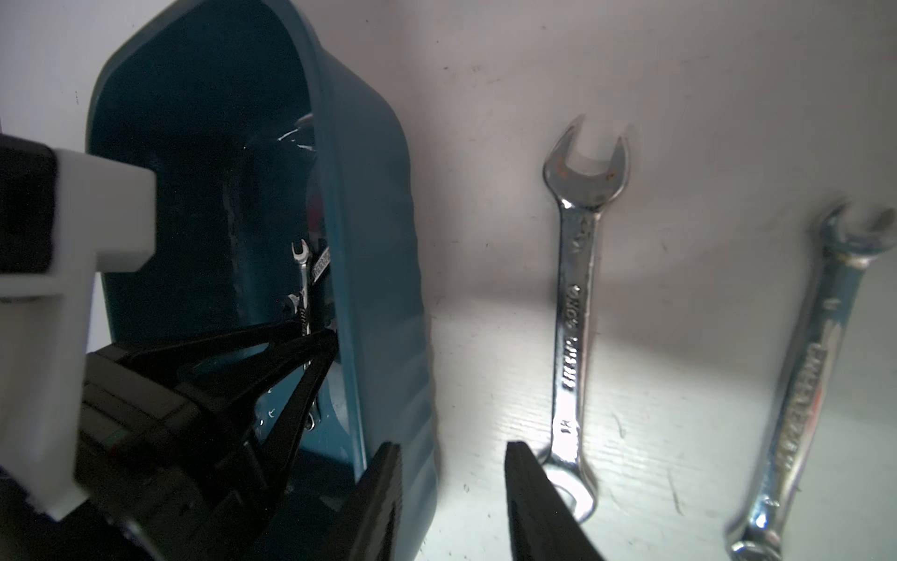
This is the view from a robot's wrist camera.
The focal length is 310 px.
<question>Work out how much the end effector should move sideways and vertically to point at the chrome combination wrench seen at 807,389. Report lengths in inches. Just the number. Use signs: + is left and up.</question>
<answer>[-4.4, 0.6]</answer>
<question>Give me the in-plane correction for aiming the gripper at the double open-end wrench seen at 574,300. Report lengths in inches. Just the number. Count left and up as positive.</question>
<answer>[-1.9, 1.1]</answer>
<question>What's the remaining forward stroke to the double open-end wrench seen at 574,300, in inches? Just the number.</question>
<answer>1.7</answer>
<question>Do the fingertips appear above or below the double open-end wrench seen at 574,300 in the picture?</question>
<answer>below</answer>
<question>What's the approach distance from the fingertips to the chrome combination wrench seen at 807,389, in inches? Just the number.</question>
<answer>0.5</answer>
